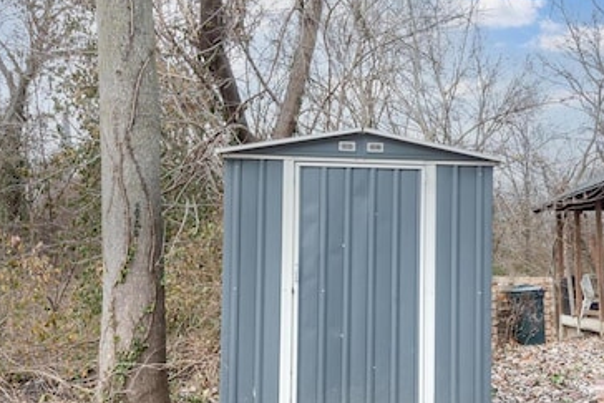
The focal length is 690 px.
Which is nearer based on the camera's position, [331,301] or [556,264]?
[331,301]

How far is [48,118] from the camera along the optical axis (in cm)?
1148

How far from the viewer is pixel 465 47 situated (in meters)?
13.5

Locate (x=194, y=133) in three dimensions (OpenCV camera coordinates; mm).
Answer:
(-1223, -778, 8265)

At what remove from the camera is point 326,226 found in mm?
4496

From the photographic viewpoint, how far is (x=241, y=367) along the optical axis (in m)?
4.43

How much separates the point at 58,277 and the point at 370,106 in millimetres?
5147

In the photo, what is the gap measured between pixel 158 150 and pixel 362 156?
1725 mm

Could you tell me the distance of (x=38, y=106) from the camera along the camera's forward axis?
12.2 m

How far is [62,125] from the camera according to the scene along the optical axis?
423 inches

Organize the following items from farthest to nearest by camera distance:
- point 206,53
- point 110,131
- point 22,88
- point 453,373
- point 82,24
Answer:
1. point 22,88
2. point 82,24
3. point 206,53
4. point 110,131
5. point 453,373

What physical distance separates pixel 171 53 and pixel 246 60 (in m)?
1.25

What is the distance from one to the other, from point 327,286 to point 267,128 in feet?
17.0

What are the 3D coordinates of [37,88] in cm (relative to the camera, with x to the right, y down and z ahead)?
(-448, -190, 1253)

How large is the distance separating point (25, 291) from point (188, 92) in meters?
2.83

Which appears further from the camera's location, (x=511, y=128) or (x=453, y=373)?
(x=511, y=128)

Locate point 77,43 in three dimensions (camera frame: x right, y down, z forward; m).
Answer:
(-3.04, -2.13, 9.99)

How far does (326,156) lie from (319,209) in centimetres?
35

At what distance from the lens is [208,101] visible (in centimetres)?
846

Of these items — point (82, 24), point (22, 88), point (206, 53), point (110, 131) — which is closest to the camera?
point (110, 131)

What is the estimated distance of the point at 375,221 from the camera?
4.49 m

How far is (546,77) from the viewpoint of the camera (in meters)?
16.1

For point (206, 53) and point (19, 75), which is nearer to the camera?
point (206, 53)
